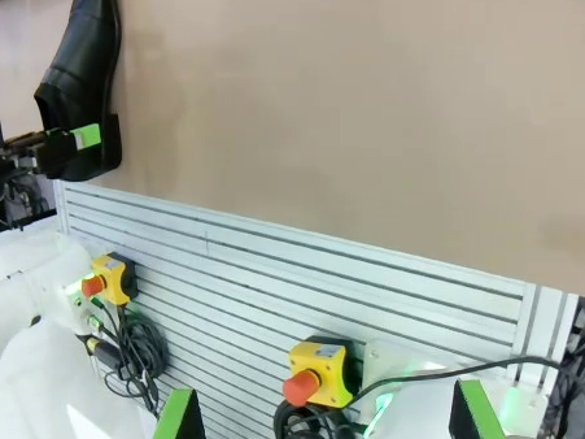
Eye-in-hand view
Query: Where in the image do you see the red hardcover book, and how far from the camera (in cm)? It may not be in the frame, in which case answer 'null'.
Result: null
